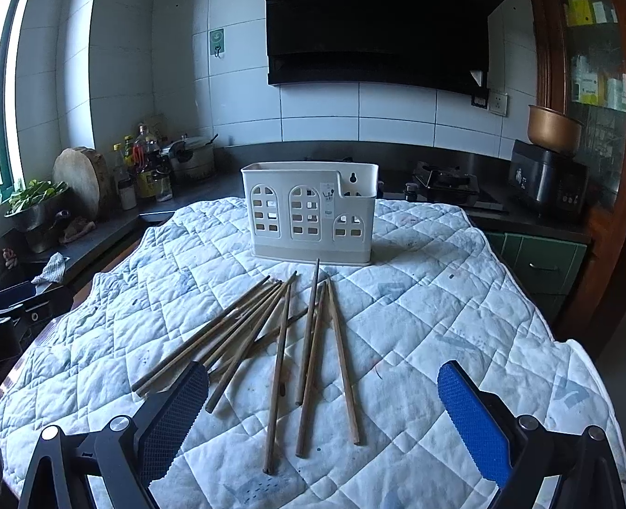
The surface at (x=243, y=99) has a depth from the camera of 1111 mm.
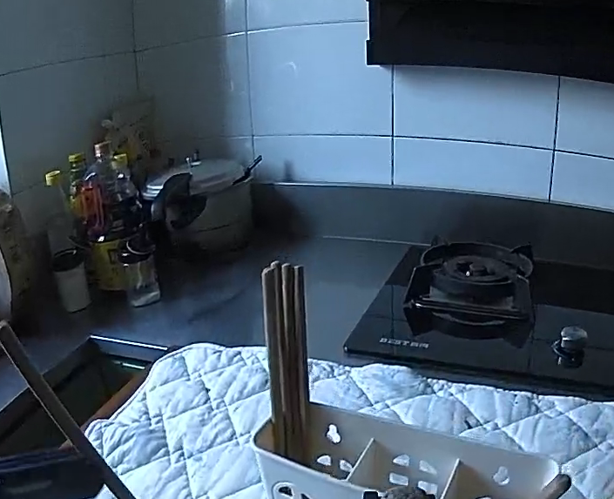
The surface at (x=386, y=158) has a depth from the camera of 1126 mm.
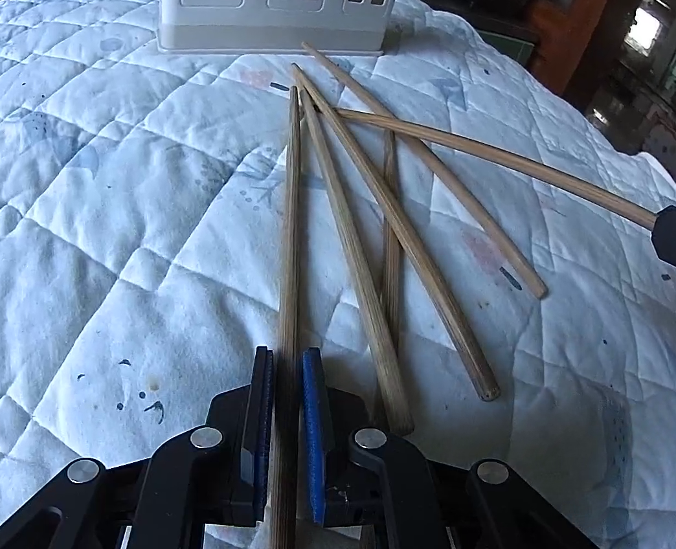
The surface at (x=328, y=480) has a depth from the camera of 74 mm.
